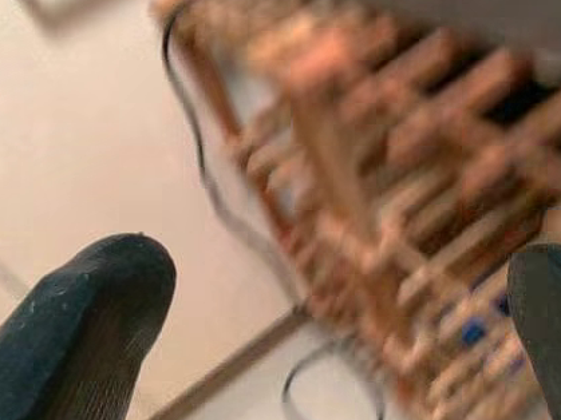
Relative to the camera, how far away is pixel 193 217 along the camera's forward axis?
0.709 meters

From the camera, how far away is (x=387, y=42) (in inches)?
14.36

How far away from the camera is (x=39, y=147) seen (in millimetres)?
571

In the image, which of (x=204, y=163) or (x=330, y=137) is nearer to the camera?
(x=330, y=137)

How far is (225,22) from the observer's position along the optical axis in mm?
502

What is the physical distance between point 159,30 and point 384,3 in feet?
0.897

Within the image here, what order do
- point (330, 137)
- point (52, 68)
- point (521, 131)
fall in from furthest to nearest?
point (52, 68) → point (330, 137) → point (521, 131)

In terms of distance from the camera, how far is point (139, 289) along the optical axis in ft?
0.287

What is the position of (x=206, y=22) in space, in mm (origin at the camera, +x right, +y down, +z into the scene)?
(-71, -183, 530)

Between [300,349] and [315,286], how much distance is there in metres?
0.128

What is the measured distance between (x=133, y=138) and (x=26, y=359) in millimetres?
576

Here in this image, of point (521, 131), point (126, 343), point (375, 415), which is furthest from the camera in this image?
point (375, 415)

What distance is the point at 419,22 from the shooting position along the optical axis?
36.6 cm

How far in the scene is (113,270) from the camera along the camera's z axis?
8.0 cm

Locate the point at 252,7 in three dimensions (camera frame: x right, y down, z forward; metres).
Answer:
(-0.025, -0.181, 0.484)

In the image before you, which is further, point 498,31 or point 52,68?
point 52,68

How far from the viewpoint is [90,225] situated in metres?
0.640

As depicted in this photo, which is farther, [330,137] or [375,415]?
[375,415]

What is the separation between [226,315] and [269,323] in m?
0.087

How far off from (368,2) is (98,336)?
15.18 inches

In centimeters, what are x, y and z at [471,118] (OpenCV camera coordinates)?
(10.4, -5.0, 29.1)

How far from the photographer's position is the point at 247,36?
1.532ft

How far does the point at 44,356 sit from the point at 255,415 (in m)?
0.865
